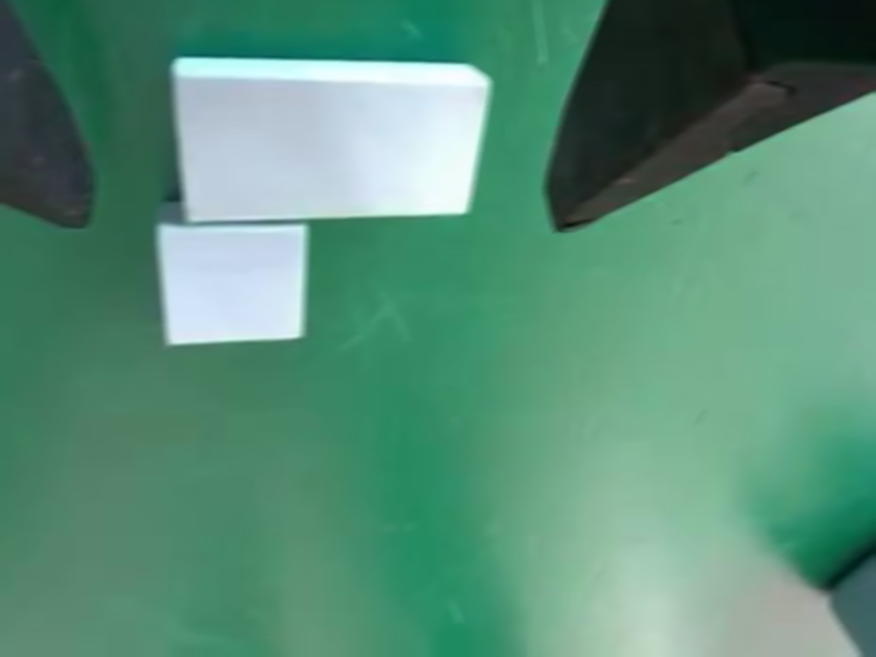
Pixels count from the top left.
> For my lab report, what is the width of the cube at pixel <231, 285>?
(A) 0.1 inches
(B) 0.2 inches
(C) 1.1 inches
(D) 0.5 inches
C
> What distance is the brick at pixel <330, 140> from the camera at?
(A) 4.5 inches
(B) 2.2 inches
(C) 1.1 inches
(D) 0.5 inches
A
